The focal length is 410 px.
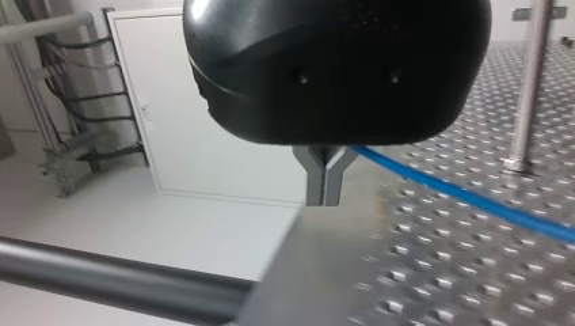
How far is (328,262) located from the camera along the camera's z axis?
207 millimetres

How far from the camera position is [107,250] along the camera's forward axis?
1398 millimetres

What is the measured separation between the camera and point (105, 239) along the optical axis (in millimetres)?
1455

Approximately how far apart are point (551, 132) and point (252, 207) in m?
1.287

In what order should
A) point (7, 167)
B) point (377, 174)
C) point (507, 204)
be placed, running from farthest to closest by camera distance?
point (7, 167) → point (377, 174) → point (507, 204)

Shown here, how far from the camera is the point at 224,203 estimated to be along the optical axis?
1.604 metres

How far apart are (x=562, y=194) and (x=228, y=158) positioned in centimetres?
133.9

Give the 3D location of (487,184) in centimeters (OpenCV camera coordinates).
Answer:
(12.6, 0.5, 26.6)

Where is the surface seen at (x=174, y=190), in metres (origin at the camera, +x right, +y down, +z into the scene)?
(-0.484, 0.061, 1.691)

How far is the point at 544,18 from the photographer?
0.237 m

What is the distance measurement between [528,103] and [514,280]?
4.98 inches

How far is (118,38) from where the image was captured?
1442mm

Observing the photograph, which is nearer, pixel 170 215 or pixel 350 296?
pixel 350 296

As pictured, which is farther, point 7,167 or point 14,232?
point 7,167

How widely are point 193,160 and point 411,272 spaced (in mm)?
1459

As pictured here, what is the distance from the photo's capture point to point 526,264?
7.71 inches

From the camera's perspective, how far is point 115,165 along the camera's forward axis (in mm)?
1982
